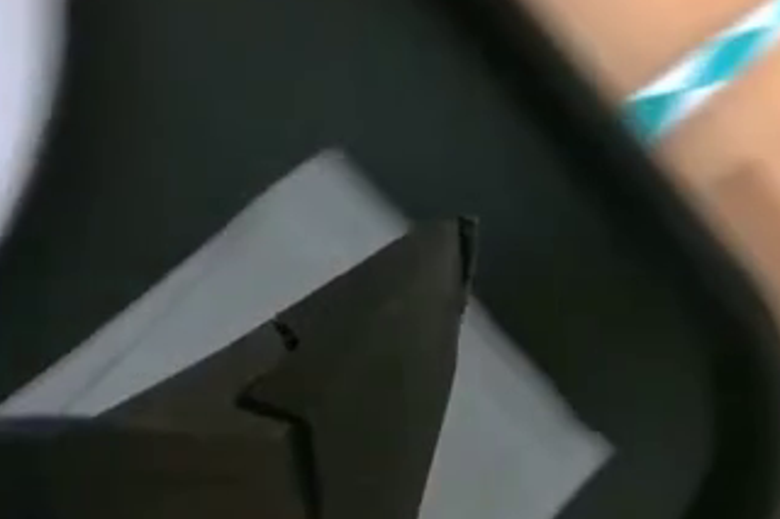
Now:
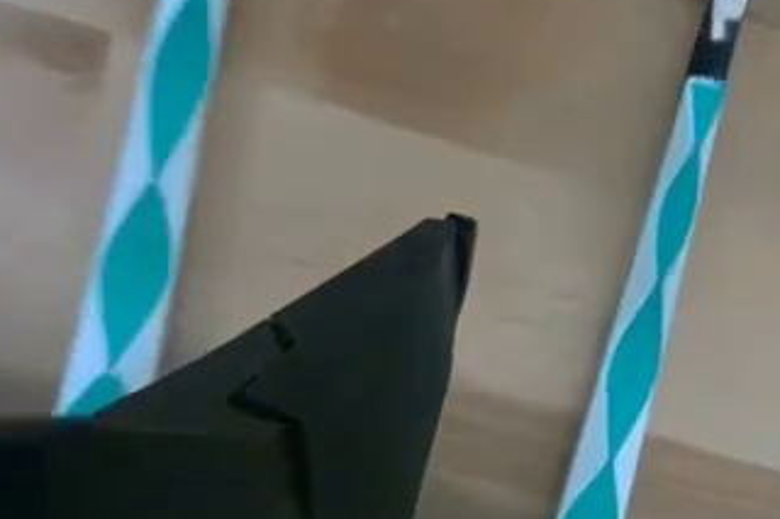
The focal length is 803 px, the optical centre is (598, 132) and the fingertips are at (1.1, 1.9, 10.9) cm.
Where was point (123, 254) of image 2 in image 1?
[718, 51]
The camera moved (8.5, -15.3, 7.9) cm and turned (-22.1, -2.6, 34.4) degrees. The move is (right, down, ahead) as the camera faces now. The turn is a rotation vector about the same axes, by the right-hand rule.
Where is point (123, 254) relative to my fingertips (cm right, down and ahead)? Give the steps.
Same point in image 1: (718, 51)
Lens distortion: small
With the camera's turn undone = (718, 51) rotated by (22.1, 2.6, -34.4) degrees = (596, -351)
Parallax in y = -351 - 254 = -605 px
Pixels from centre = -351 - 132 = -483 px
Depth = (focal length × move down - pixels from centre × move ahead) / parallax = (803 × (-15.3) - (-483) × 7.9) / (-605) = (-12285.9 - (-3815.7)) / (-605) = -8470.2 / (-605) = 14.0 cm
Right of the camera = (x - centre x) × depth / focal length = (123 - 598) × 14.0 / 803 = -8.3 cm
Down from the camera = (y - centre y) × depth / focal length = (254 - 132) × 14.0 / 803 = 2.1 cm
From the fingertips = (right, down, depth) - fingertips = (-8.3, 2.1, 14.0) - (1.1, 1.9, 10.9) = (-9.4, 0.2, 3.1) cm
Between the fingers? no
